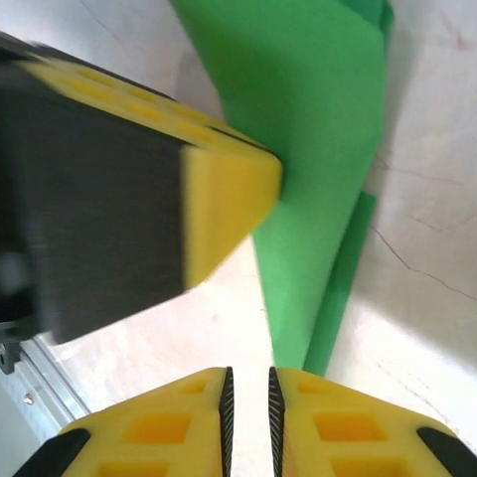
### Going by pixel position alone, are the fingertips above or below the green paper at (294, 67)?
below

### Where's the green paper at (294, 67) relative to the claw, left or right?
right

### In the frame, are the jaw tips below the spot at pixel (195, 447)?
no

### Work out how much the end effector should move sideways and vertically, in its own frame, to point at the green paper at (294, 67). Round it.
0.01 meters to the right and 0.07 meters up

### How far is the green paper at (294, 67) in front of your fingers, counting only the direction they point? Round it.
0.04 meters

